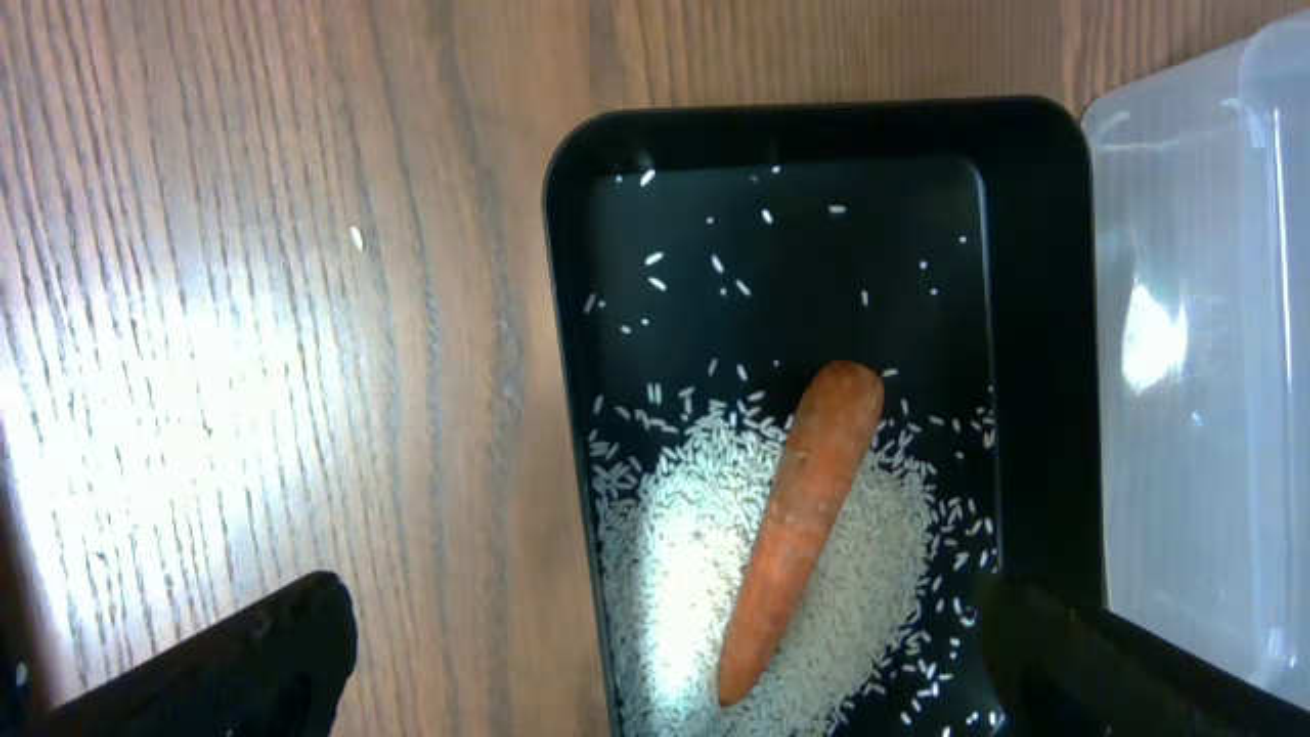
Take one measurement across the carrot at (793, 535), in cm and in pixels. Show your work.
Physical span ~ 2.1 cm
Edges: (762, 525), (822, 546)
Span in pixels = sqrt((822 - 762)**2 + (546 - 525)**2) = 64 px
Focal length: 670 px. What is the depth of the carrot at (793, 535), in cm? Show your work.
Depth = focal length * physical span / span in pixels = 670 * 2.1 / 64 = 22.0 cm
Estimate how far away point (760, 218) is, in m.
0.24
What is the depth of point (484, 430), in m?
0.23
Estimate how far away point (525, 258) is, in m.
0.22
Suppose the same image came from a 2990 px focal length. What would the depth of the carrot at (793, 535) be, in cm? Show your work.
Depth = focal length * physical span / span in pixels = 2990 * 2.1 / 64 = 98.1 cm
